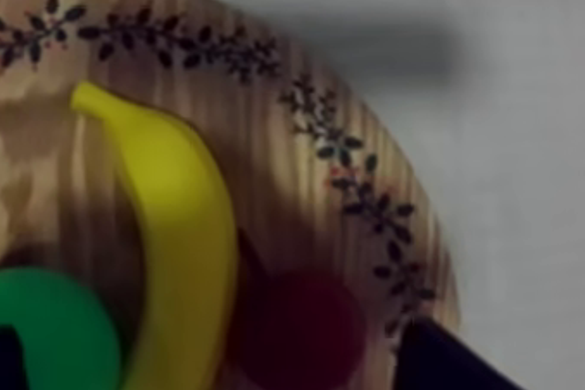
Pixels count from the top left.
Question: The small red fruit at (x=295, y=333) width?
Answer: 4.5cm

